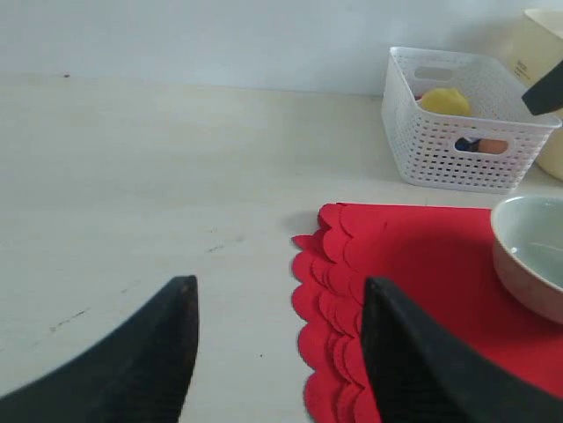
How far does point (525, 61) lie from the point of view of this shot?
(A) 2.42m
(B) 0.53m
(C) 1.13m
Answer: (B)
What's the distance to point (232, 308) from the camera position?
(A) 0.11m
(B) 0.33m
(C) 0.19m
(D) 0.57m
Answer: (B)
distance camera point (345, 310)
(A) 0.17m
(B) 0.33m
(C) 0.09m
(D) 0.04m
Answer: (B)
Work out how far point (248, 320) is from point (359, 365).
(A) 0.16m
(B) 0.08m
Answer: (B)
Figure out whether point (390, 59) or point (248, 320) is nearer the camera.
(A) point (390, 59)
(B) point (248, 320)
Answer: (B)
Range to point (164, 228)?
(A) 0.20m
(B) 0.10m
(C) 0.40m
Answer: (C)
distance from camera to point (359, 365)?
(A) 0.14m
(B) 0.30m
(C) 0.63m
Answer: (B)
Point (390, 59) is how far from point (164, 228)?
(A) 0.21m
(B) 0.68m
(C) 0.37m
Answer: (C)
